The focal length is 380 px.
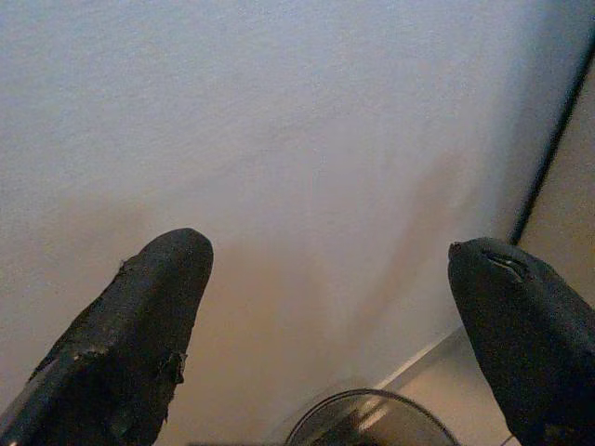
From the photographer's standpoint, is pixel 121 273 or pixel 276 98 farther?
pixel 276 98

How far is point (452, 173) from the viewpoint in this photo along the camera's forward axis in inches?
15.78

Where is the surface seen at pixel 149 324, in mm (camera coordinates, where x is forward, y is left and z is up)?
(68, 27, -18)

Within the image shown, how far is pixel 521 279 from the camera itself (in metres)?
0.075

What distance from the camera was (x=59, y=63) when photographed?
16.8 centimetres

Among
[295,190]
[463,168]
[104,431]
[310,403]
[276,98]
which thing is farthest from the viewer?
[310,403]

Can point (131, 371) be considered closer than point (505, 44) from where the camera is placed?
Yes

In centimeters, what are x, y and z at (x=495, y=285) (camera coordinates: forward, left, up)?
(8.1, -4.2, -1.3)

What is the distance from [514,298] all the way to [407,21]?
9.79 inches

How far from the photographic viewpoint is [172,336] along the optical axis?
3.01 inches

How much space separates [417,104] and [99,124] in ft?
0.788

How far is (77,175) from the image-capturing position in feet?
0.653

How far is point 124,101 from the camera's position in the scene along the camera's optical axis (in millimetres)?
192

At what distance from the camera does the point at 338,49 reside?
247 mm

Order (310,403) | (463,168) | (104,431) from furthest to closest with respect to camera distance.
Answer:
1. (310,403)
2. (463,168)
3. (104,431)

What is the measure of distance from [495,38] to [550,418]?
0.342m

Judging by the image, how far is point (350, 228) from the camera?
0.359 meters

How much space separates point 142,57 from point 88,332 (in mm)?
165

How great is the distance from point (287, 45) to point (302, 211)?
12.9 cm

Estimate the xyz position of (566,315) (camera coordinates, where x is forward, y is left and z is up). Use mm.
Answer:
(66, -47, -16)

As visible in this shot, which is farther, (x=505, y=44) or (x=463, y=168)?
(x=463, y=168)

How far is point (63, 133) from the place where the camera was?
7.27 inches

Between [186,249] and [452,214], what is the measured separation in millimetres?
418
